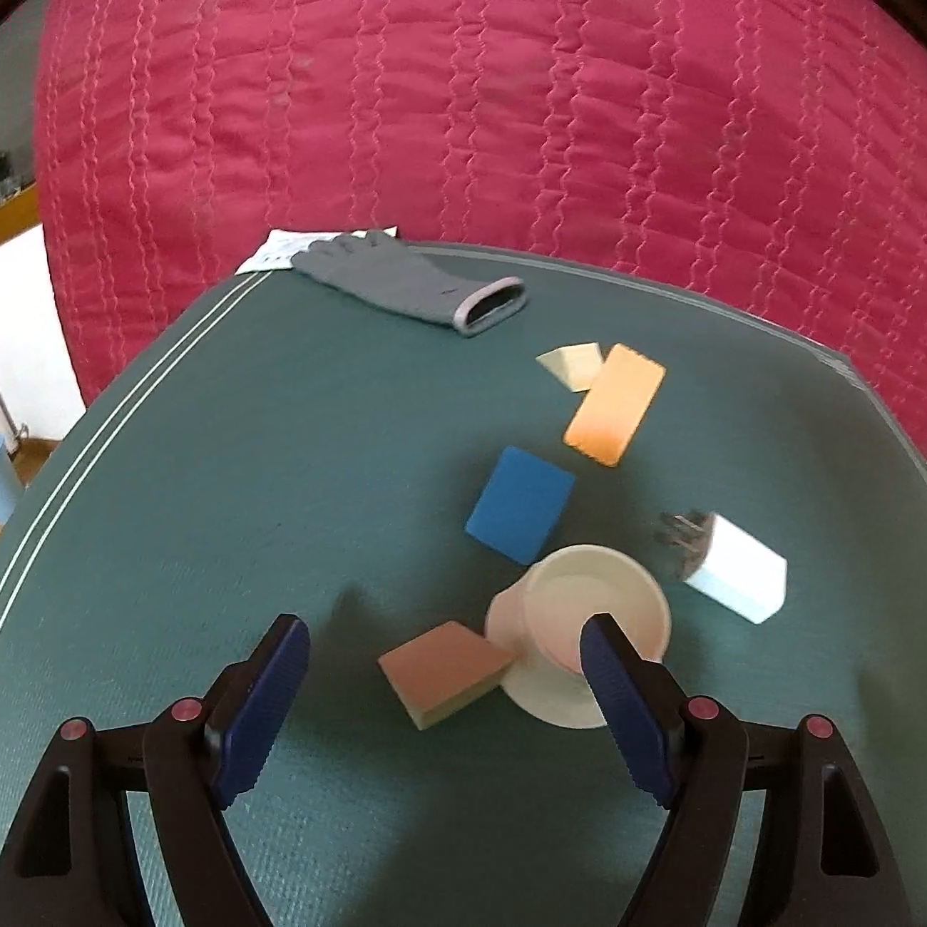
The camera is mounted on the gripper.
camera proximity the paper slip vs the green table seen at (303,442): the green table
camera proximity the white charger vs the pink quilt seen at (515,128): the white charger
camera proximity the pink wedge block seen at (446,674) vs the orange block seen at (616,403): the pink wedge block
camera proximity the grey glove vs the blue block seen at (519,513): the blue block
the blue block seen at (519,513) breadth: 3.1 centimetres
